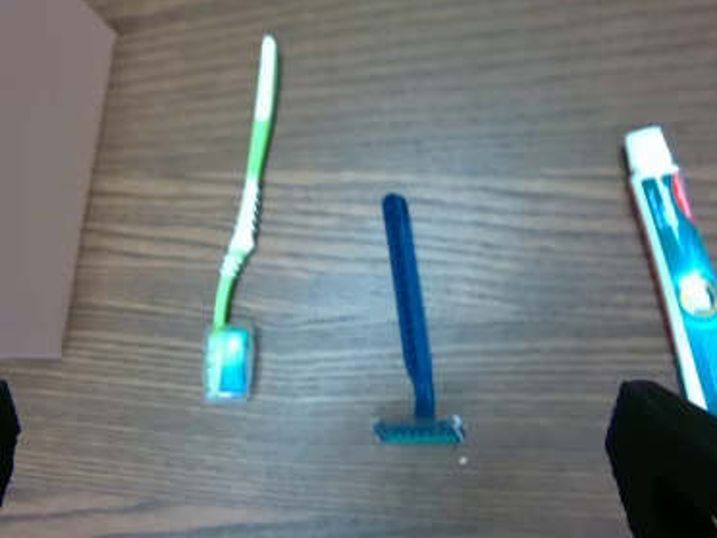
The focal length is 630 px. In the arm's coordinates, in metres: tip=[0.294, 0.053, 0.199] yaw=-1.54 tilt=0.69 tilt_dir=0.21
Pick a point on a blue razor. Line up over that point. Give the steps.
Blue razor: pixel (409, 324)
Where the gripper would land: (371, 372)
Gap right in the picture ~ 0.019 m
Gap up in the picture ~ 0.021 m
Picture right, in the arm's axes = (cos(yaw), sin(yaw)) = (cos(-1.54), sin(-1.54)) = (0.031, -1.000)
Picture up, in the arm's axes = (-sin(yaw), cos(yaw)) = (1.000, 0.031)
Move = gap right * picture right + gap up * picture up = 0.019 * (0.031, -1.000) + 0.021 * (1.000, 0.031) = (0.022, -0.018) m
Target = tip + move = (0.294, 0.053) + (0.022, -0.018) = (0.316, 0.035) m
Distance to move = sqrt(0.022**2 + (-0.018)**2) = 0.028 m
Lined up to begin with (within 0.02 m)? 0.028 >= 0.02, so no
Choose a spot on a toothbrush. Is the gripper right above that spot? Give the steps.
Toothbrush: pixel (247, 220)
Where the gripper would land: (371, 372)
Gap right in the picture ~ -0.060 m
Gap up in the picture ~ 0.073 m
Picture right, in the arm's axes = (cos(yaw), sin(yaw)) = (cos(-1.54), sin(-1.54)) = (0.031, -1.000)
Picture up, in the arm's axes = (-sin(yaw), cos(yaw)) = (1.000, 0.031)
Move = gap right * picture right + gap up * picture up = -0.060 * (0.031, -1.000) + 0.073 * (1.000, 0.031) = (0.071, 0.062) m
Target = tip + move = (0.294, 0.053) + (0.071, 0.062) = (0.365, 0.115) m
Distance to move = sqrt(0.071**2 + 0.062**2) = 0.094 m
Lined up (within 0.02 m)? 0.094 >= 0.02, so no
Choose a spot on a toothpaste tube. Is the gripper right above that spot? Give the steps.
Toothpaste tube: pixel (696, 297)
Where the gripper would land: (371, 372)
Gap right in the picture ~ 0.139 m
Gap up in the picture ~ 0.032 m
Picture right, in the arm's axes = (cos(yaw), sin(yaw)) = (cos(-1.54), sin(-1.54)) = (0.031, -1.000)
Picture up, in the arm's axes = (-sin(yaw), cos(yaw)) = (1.000, 0.031)
Move = gap right * picture right + gap up * picture up = 0.139 * (0.031, -1.000) + 0.032 * (1.000, 0.031) = (0.036, -0.138) m
Target = tip + move = (0.294, 0.053) + (0.036, -0.138) = (0.330, -0.085) m
Distance to move = sqrt(0.036**2 + (-0.138)**2) = 0.143 m
Lined up (within 0.02 m)? 0.143 >= 0.02, so no
